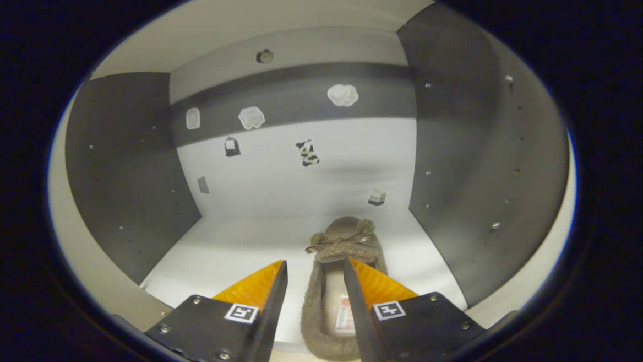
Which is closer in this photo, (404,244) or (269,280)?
(269,280)

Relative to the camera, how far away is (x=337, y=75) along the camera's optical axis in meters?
0.23

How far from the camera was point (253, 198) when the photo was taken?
324 mm

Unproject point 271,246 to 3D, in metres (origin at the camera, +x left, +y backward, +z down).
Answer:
(0.083, -0.265, 0.123)

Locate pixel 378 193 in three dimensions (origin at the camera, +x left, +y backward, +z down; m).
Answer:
(-0.108, -0.318, 0.026)

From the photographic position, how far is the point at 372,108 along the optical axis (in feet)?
0.83

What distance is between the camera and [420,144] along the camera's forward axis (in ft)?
0.85

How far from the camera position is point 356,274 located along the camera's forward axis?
0.11m

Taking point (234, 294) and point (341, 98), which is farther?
point (341, 98)

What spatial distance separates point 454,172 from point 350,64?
235 mm

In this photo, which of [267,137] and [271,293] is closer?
[271,293]

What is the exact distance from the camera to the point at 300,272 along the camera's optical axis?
0.21 m

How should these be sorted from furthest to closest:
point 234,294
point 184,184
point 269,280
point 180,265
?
1. point 184,184
2. point 180,265
3. point 269,280
4. point 234,294

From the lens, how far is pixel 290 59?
21.6 centimetres

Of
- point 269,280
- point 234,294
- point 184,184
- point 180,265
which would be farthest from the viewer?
point 184,184

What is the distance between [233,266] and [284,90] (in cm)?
32.3

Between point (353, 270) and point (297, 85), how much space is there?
28.2 cm

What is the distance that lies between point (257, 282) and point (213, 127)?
29.6 cm

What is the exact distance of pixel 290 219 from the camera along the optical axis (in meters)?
0.34

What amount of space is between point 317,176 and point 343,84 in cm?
18.1

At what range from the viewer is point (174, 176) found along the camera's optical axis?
27.6 cm

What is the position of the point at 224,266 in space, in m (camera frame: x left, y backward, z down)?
(0.150, -0.215, 0.150)

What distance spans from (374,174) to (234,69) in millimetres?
328
